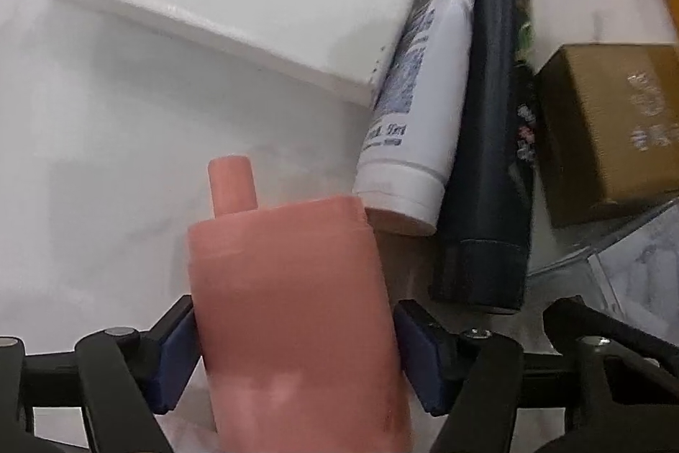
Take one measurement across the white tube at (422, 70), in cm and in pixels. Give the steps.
Real size ≈ 2.5 cm
Opposite edges: (394, 63), (466, 81)
Size in the image = √((466 − 394)² + (81 − 63)²) = 74 px
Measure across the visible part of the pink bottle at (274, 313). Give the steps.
Real size ≈ 4.7 cm
Opposite edges: (197, 327), (386, 293)
Size in the image = √((386 − 197)² + (327 − 293)²) = 192 px
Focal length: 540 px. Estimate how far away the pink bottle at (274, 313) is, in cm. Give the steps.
Distance = focal length × real size ÷ size in the image = 540 × 4.7 ÷ 192 = 13.2 cm
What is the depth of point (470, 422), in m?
0.071
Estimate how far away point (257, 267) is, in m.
0.126
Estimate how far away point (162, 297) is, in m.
0.188
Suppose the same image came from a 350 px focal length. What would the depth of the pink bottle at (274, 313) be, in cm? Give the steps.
Distance = focal length × real size ÷ size in the image = 350 × 4.7 ÷ 192 = 8.6 cm
